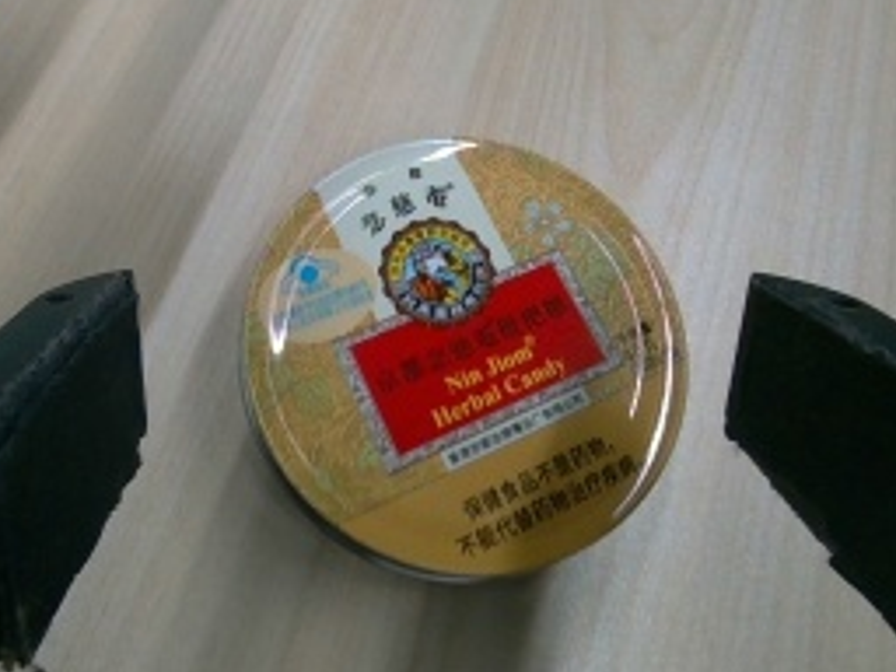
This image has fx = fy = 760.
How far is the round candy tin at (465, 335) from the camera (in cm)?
12.1
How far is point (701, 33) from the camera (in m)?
0.175
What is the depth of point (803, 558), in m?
0.135
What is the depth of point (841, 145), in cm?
16.7
